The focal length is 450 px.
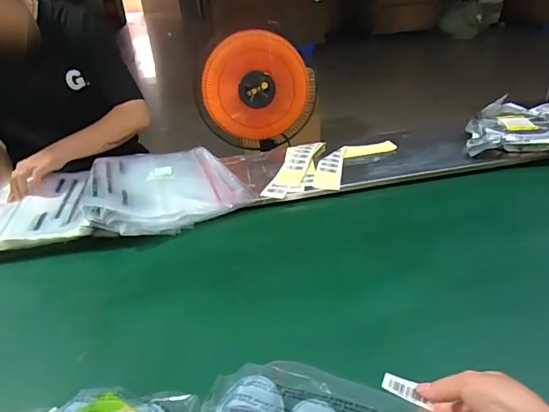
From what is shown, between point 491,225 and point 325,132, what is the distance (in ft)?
6.699

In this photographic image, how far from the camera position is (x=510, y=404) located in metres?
0.350

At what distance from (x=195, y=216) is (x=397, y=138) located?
1.768ft

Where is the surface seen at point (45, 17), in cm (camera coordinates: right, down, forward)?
(-51.6, -42.3, 100.7)

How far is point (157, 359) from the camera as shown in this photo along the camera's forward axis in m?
0.582

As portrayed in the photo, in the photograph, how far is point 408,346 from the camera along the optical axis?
59.4cm

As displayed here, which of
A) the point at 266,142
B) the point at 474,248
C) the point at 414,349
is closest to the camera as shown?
the point at 414,349

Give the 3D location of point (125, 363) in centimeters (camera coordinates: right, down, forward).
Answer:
(-19.4, 20.6, 58.5)

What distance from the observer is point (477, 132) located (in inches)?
40.16

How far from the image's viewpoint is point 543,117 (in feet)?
3.466

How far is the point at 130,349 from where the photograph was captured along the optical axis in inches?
23.81

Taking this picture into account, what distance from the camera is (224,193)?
89.8cm

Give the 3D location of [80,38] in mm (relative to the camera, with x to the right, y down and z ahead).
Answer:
(-466, -401, 1072)

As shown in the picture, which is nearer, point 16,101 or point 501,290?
point 501,290

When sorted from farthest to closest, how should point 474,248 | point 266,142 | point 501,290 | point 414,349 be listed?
point 266,142, point 474,248, point 501,290, point 414,349

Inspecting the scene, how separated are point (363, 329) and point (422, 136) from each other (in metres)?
0.624

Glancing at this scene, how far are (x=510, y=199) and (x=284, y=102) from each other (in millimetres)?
578

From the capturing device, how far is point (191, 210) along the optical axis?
856 mm

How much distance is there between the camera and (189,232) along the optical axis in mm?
840

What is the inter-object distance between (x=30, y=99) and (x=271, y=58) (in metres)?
0.600

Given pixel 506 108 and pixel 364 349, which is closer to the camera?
pixel 364 349

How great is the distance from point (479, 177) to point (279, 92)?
525 mm
